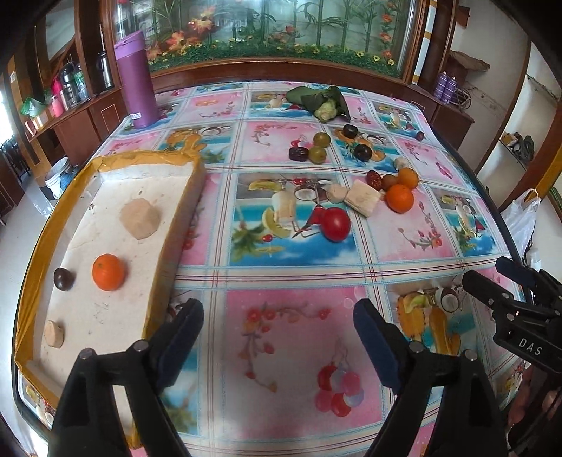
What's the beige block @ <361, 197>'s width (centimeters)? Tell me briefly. Just about 3.2 centimeters.
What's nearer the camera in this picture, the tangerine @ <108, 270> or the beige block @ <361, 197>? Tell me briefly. The tangerine.
